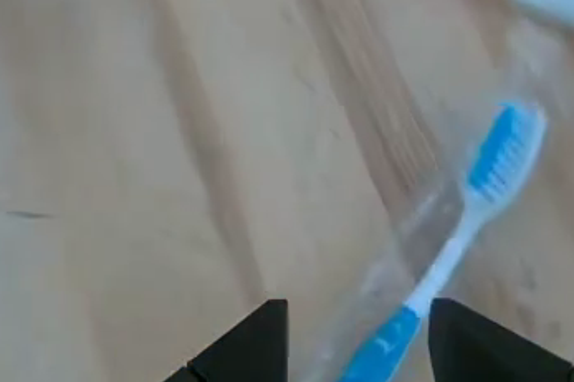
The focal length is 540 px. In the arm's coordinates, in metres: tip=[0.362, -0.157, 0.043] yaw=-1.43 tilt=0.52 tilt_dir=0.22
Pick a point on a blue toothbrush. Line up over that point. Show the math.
Blue toothbrush: at (411, 318)
Going straight down, the gripper lands at: (350, 316)
Gap right in the image ≈ 0.017 m
Gap up in the image ≈ 0.000 m
Image right, in the arm's axes = (cos(yaw), sin(yaw)) = (cos(-1.43), sin(-1.43)) = (0.140, -0.990)
Image up, in the arm's axes = (-sin(yaw), cos(yaw)) = (0.990, 0.140)
Move = gap right × image right + gap up × image up = 0.017 × (0.140, -0.990) + 0.000 × (0.990, 0.140) = (0.002, -0.017) m
Target = tip + move = (0.362, -0.157) + (0.002, -0.017) = (0.364, -0.174) m
Distance to move = √(0.002² + (-0.017)²) = 0.017 m
Lined up before moving (within 0.02 m)? 0.017 < 0.02, so yes
